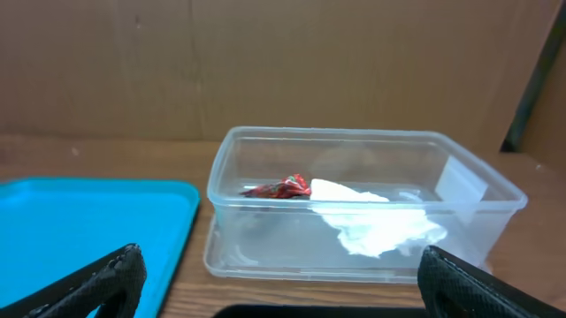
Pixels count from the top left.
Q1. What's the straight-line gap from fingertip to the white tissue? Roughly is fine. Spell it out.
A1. Two hundred thirty-five millimetres

